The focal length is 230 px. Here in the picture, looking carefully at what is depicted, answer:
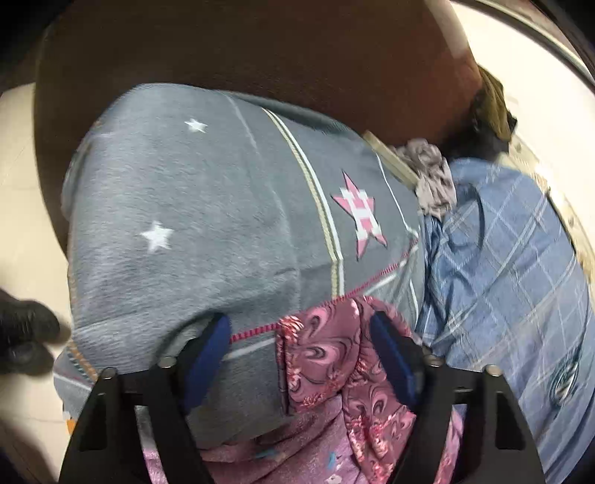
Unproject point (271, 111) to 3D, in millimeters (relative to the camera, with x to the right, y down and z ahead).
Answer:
(-34, -163, 226)

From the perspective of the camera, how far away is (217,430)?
11.0 cm

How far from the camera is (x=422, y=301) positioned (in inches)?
13.53

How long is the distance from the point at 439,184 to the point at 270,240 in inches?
19.62

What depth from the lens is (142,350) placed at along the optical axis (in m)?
0.09

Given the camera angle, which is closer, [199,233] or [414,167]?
[199,233]

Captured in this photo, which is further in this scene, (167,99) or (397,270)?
(397,270)

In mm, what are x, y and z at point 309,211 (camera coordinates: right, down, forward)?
(8, -37, 198)

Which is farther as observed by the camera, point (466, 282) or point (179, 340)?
point (466, 282)

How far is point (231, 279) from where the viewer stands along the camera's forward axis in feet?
0.43

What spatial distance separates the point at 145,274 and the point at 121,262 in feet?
0.05

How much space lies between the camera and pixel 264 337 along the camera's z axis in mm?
140

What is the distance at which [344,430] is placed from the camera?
0.18 meters

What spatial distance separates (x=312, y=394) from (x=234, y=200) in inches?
6.17

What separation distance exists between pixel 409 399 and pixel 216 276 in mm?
113

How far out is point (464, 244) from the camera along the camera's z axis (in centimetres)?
37.3

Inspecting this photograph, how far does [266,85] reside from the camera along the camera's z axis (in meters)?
0.22
